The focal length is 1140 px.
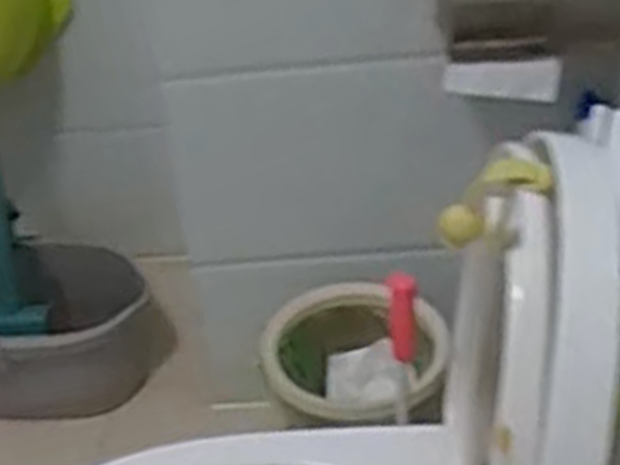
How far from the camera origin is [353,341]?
1.525 meters

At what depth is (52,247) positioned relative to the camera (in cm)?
172.8

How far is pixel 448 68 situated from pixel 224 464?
50.8 cm

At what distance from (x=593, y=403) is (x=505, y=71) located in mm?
696

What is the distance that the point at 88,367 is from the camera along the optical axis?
1632mm

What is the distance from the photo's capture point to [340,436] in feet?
3.785

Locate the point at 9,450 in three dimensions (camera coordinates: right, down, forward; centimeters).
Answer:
(-44.4, 32.2, 164.8)

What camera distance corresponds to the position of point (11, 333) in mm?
1576

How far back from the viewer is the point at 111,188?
5.548 feet

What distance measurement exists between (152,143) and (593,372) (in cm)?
108.8

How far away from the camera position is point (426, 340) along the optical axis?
1438mm

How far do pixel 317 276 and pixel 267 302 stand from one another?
93mm

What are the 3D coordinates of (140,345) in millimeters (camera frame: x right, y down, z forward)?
(-246, 164, 1633)

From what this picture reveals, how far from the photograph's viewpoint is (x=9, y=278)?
1.654m

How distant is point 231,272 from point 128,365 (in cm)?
23.1

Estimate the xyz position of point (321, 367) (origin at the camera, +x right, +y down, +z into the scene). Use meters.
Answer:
(0.014, 0.184, 1.546)

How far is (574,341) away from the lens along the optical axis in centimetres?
66.0
